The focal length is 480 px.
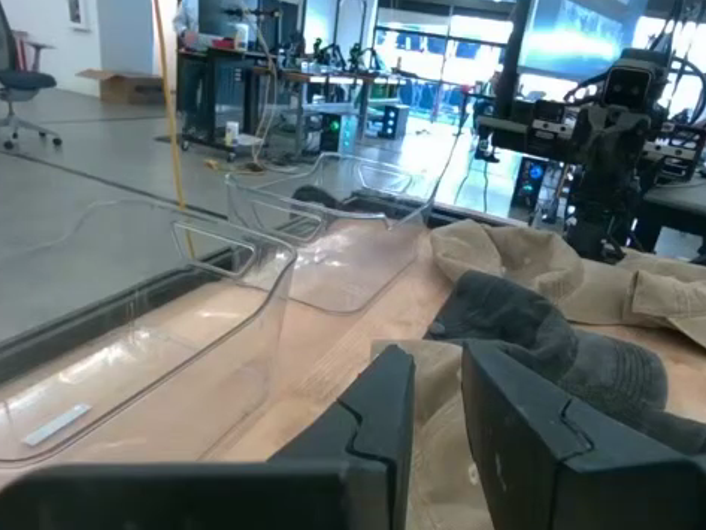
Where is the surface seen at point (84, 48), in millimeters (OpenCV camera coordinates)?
(-2497, -2019, 4689)

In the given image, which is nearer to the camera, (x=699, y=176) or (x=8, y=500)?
(x=8, y=500)

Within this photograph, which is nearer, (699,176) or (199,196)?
(699,176)

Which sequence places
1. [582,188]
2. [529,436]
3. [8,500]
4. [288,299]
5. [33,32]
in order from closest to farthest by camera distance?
[8,500] → [529,436] → [288,299] → [582,188] → [33,32]

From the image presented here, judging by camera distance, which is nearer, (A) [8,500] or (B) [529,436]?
(A) [8,500]

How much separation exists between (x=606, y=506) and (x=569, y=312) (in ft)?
1.71

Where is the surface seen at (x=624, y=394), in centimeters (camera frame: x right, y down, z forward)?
(20.7, 9.9, 35.2)

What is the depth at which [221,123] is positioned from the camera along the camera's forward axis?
3.63m

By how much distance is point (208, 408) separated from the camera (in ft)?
1.08

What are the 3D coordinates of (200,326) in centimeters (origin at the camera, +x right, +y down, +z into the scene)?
(-12.9, 5.3, 42.3)

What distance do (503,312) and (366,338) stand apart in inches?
5.09

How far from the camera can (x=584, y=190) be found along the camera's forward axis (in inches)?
25.78

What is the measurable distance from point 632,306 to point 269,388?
39.2cm

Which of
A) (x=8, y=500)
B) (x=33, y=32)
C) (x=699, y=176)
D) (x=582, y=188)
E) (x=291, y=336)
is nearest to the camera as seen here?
(x=8, y=500)

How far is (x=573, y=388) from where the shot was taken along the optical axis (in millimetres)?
356

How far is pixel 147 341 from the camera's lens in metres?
0.39

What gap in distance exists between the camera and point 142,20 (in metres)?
4.73

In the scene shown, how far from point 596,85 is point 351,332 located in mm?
416

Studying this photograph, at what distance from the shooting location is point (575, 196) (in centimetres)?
66.3

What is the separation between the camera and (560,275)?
1.680ft

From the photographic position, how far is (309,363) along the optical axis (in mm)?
393

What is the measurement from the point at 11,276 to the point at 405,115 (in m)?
2.98

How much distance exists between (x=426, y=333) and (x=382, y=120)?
3813mm
